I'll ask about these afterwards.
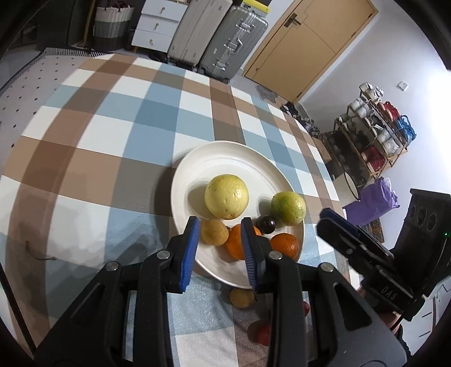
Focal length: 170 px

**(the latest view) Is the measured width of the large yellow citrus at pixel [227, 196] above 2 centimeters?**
yes

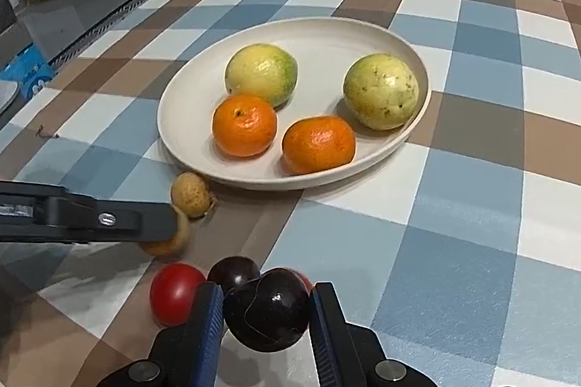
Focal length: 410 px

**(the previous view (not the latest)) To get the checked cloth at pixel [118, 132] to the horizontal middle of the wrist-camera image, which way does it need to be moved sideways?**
right

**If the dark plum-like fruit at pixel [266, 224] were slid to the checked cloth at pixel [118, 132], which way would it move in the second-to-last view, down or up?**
up

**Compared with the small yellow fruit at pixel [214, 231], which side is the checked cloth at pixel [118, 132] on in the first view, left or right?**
left

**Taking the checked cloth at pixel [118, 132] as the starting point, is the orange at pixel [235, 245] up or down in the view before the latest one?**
down

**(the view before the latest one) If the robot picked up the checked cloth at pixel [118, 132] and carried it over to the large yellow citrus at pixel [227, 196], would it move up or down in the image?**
down

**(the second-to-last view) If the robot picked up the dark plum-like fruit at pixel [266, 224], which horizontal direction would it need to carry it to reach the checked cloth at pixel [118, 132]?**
left

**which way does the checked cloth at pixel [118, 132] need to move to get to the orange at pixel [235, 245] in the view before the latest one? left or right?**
right

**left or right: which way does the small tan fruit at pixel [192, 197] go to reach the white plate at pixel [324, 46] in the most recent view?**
right

